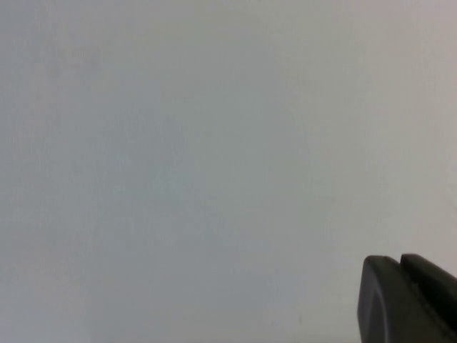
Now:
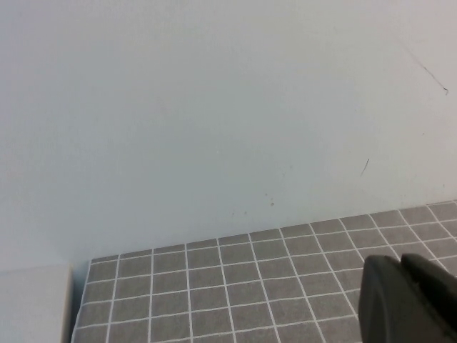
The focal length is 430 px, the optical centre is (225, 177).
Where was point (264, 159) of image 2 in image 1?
[295, 288]
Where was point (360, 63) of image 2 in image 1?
[390, 208]
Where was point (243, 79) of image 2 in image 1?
[281, 210]
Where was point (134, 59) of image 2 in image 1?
[187, 184]
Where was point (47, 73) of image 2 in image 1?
[112, 189]
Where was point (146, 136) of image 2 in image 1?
[186, 252]
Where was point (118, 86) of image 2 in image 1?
[170, 205]
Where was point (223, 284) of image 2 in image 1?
out of view
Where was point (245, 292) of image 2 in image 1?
out of view
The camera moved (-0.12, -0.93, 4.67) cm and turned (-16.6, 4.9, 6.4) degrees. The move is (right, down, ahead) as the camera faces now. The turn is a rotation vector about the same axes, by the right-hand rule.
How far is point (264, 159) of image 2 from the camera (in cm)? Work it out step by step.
Match in image 1: (295, 288)
Lens distortion: small
Corrected for the turn = (295, 288) rotated by (16.6, -4.9, -6.4) degrees = (261, 155)
Disparity in y = 155 − 159 = -4 px, too small to triangulate
Depth by eye ≈ 60.7 cm
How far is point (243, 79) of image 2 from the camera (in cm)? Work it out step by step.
Match in image 1: (281, 210)
Lens distortion: small
Corrected for the turn = (281, 210) rotated by (16.6, -4.9, -6.4) degrees = (241, 80)
Disparity in x = 241 − 243 = -2 px, too small to triangulate
Depth by eye ≈ 53.9 cm
